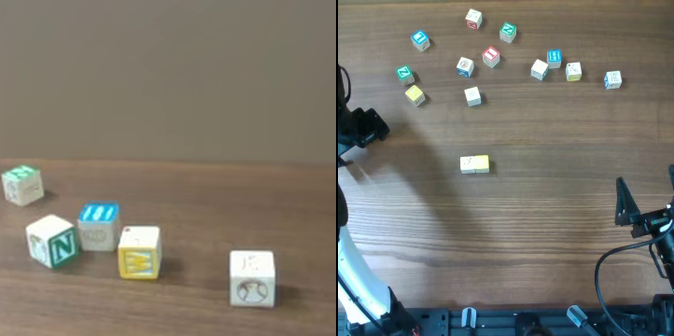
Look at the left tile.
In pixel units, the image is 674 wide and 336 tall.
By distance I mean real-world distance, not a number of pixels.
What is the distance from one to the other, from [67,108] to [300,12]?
27.5cm

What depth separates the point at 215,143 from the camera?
2.102ft

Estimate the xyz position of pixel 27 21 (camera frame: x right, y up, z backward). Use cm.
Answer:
(-15.7, 16.2, -61.9)

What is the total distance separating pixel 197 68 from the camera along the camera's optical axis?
1.998ft

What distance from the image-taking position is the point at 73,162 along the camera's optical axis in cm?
66.7

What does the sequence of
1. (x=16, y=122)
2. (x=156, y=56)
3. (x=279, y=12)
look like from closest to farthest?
(x=279, y=12)
(x=156, y=56)
(x=16, y=122)

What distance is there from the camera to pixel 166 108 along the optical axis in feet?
2.080

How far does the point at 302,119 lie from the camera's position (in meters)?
0.612

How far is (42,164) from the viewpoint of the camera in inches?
26.25

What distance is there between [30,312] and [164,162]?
28.4 centimetres

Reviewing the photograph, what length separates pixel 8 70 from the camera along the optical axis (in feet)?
2.129

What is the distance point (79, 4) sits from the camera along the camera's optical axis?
0.602 meters

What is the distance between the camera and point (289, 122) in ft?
2.018

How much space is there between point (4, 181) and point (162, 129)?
0.187 meters

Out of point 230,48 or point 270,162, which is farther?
point 270,162

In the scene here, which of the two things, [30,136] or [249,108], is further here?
[30,136]

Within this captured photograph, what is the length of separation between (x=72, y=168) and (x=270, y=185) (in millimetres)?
225

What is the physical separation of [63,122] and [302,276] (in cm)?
34.6

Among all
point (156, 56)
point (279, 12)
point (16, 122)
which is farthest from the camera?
point (16, 122)

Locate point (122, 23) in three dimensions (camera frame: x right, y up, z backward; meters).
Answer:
(-0.049, 0.154, -0.602)

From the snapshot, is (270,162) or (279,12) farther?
(270,162)

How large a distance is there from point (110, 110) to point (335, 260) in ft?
1.009

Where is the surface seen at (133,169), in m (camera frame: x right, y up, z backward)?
(-0.040, -0.002, -0.636)
